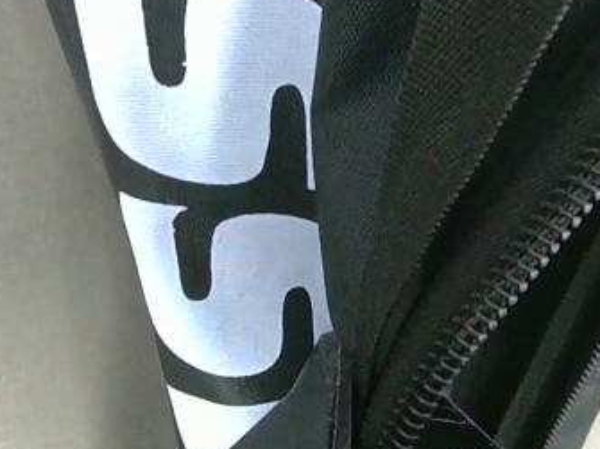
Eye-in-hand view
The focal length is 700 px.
Query: distance from camera to the surface at column 208, row 4? (in cm)
Result: Around 17.5 centimetres.
Query: Can you estimate how far the surface at column 518, row 245 is from the surface at column 482, row 120? (in cm)
Result: Around 1.7 centimetres.
Query: Compare the depth of the surface at column 518, row 245 and the surface at column 228, row 83. Which is farther?
Result: The surface at column 228, row 83.
Query: I'm wondering how far the surface at column 151, row 426 is from the surface at column 407, row 108. (in cm)
Result: Around 14.8 centimetres.
Query: What's the camera's distance to the surface at column 151, row 426? (in cm)
Result: Around 21.1 centimetres.
Query: Depth estimate for the surface at column 482, row 120, please. (in cm)
Result: Around 8.7 centimetres.
Query: From the camera, how far is the surface at column 407, row 108? (in cm)
Result: Around 10.0 centimetres.
Query: Calculate the distance from the surface at column 488, row 179 to the surface at column 228, row 83. (in cm)
Result: Around 10.7 centimetres.
